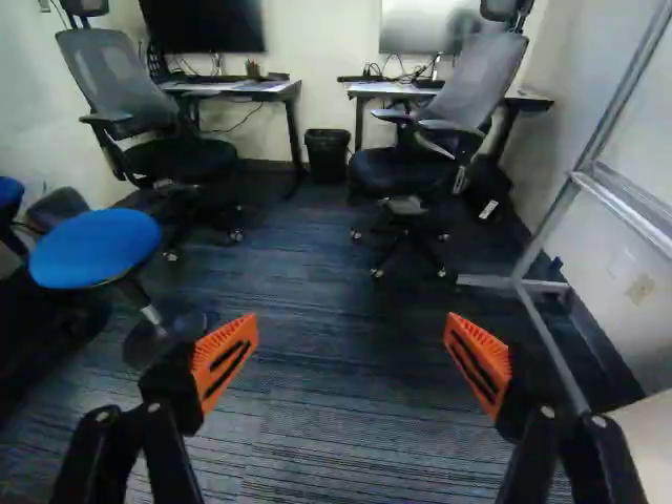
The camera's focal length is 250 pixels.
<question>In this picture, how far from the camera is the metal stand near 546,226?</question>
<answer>About 101 centimetres.</answer>
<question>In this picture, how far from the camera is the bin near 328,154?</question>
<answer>About 208 centimetres.</answer>
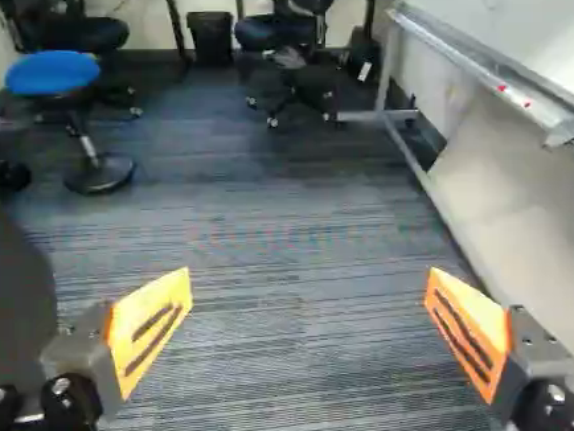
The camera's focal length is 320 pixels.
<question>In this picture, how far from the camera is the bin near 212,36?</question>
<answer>About 262 centimetres.</answer>
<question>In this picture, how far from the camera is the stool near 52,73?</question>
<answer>About 122 centimetres.</answer>
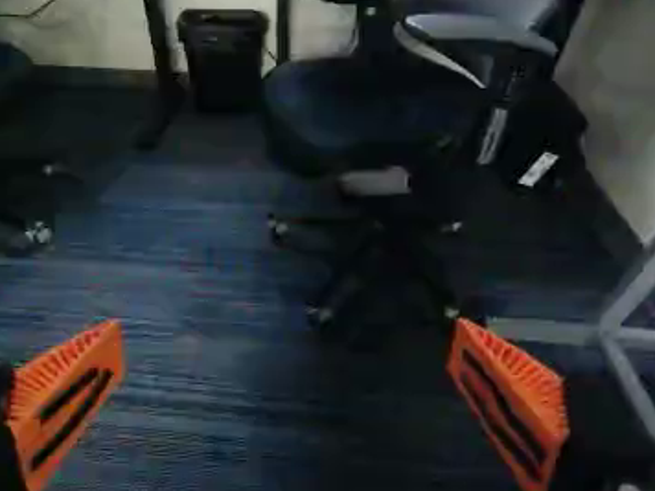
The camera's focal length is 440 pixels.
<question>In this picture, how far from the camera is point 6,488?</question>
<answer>About 11 centimetres.</answer>
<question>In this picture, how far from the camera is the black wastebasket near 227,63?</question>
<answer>About 182 centimetres.</answer>
